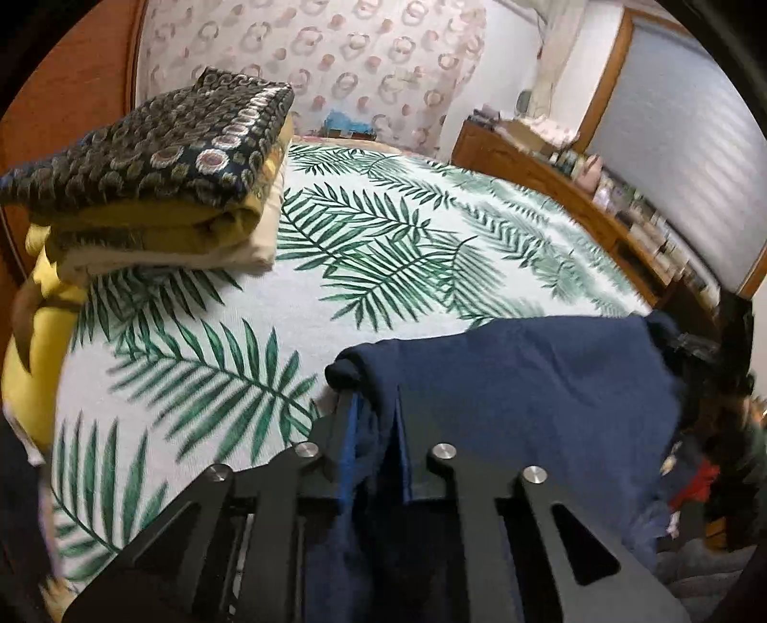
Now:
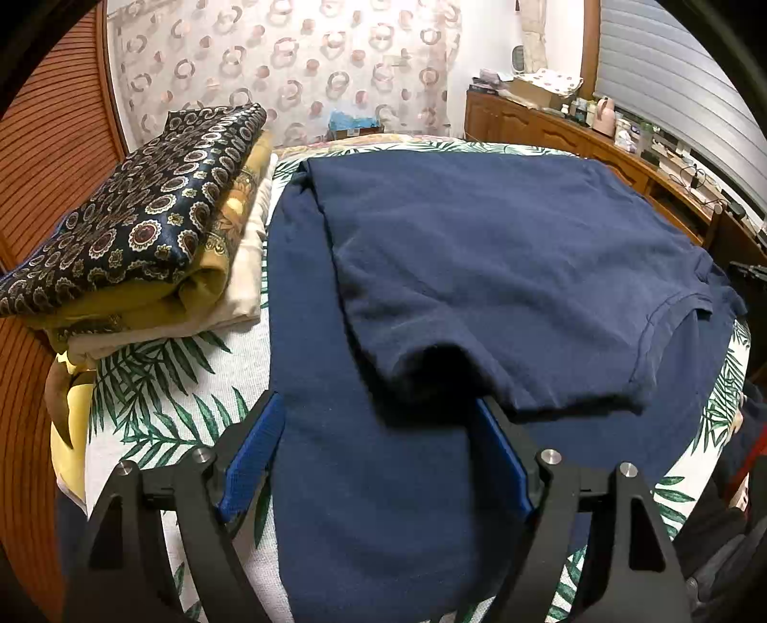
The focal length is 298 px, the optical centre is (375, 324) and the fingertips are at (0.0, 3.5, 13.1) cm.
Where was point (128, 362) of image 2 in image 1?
[130, 282]
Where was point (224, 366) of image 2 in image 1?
[235, 300]
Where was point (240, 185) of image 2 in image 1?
[275, 152]
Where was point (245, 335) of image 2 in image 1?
[257, 278]
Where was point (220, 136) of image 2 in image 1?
[266, 104]
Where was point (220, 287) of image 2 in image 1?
[250, 230]
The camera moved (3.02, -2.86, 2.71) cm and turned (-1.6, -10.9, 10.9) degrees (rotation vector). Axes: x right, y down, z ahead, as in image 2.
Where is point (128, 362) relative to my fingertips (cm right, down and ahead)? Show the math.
Match in image 1: (130, 282)
Lens distortion: too large to triangulate
Depth by eye ≈ 14.4 cm
Right of the camera ≈ -16.2 cm
Down from the camera ≈ 2.5 cm
Offset = (right, down, depth) - fingertips = (-16.2, 2.5, 14.4) - (0.0, 3.5, 13.1) = (-16.2, -1.0, 1.3) cm
Between the fingers? no
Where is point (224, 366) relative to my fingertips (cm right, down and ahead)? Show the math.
Match in image 1: (235, 300)
Lens distortion: large, but it has little effect on this depth
With the camera's turn undone = (235, 300) rotated by (1.6, 10.9, -10.9) degrees = (296, 314)
Shift in x = 296 - 224 = 72 px
Pixels from centre = 296 - 375 = -79 px
Depth = (focal length · move right - pixels from centre · move ahead) / shift = (298 · 3.02 - (-79) · 2.71) / 72 = (899.96 - (-214.09)) / 72 = 1114.05 / 72 = 15.5 cm
Right of the camera ≈ -8.8 cm
Down from the camera ≈ 2.4 cm
Offset = (right, down, depth) - fingertips = (-8.8, 2.4, 15.5) - (0.0, 3.5, 13.1) = (-8.8, -1.1, 2.4) cm
Between the fingers? no
